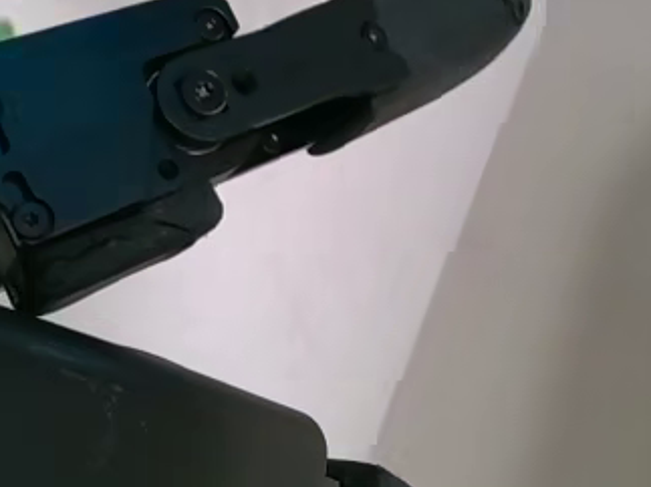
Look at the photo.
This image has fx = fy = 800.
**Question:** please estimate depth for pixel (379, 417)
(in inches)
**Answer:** It's 27.8 in away.

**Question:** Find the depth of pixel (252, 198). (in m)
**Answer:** Looks like 0.439 m.

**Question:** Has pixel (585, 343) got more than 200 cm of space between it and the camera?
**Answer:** no

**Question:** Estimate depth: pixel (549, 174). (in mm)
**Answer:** Maybe 1275 mm.

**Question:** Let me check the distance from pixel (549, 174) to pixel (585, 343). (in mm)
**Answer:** 338 mm or so.

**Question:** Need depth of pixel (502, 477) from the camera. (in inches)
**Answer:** Its depth is about 36.6 in.

